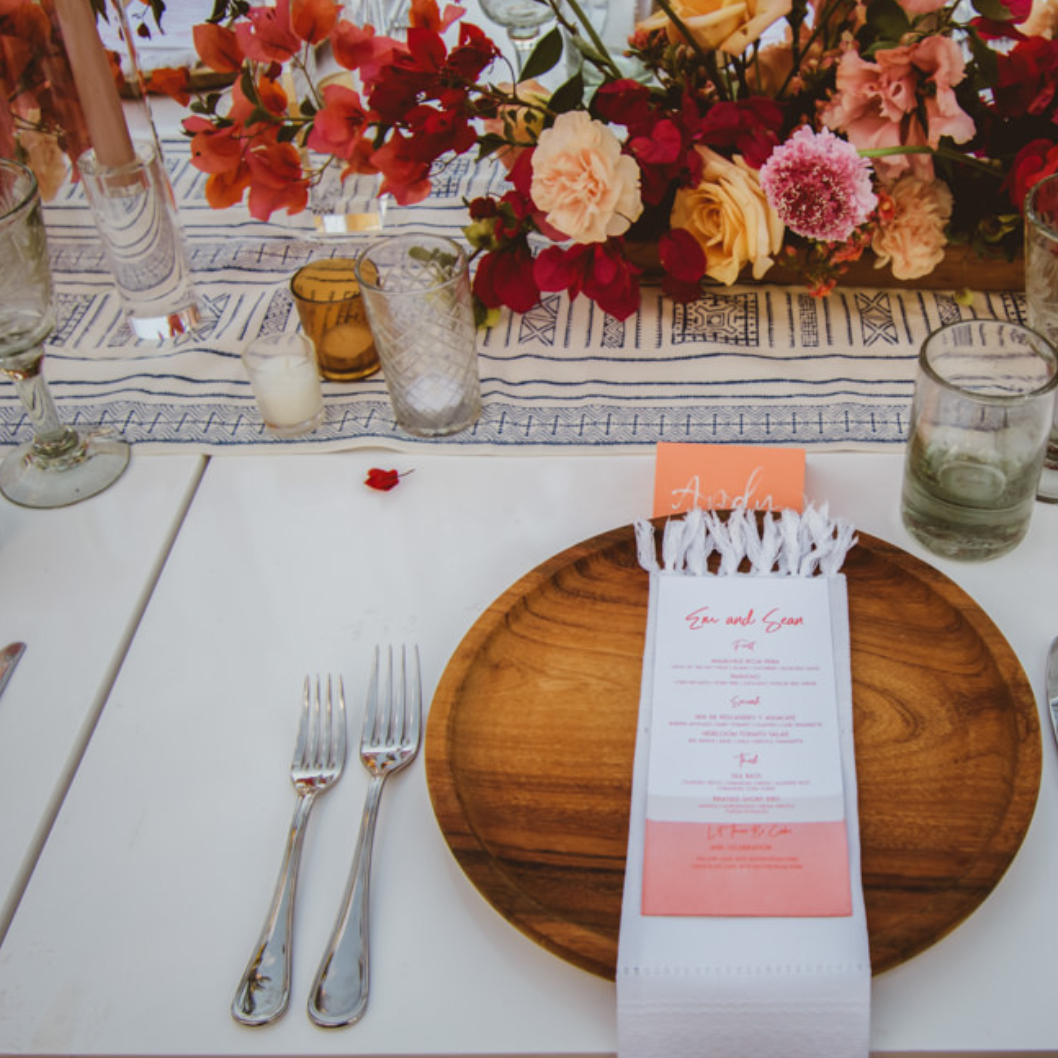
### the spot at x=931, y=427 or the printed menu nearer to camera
printed menu

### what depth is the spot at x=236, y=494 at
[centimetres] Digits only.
96.6

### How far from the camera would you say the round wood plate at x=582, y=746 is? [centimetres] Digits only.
76.7

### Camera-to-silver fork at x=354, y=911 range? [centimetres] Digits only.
71.0

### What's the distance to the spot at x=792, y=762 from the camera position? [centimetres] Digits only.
75.3

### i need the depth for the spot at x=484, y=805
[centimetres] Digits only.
73.5

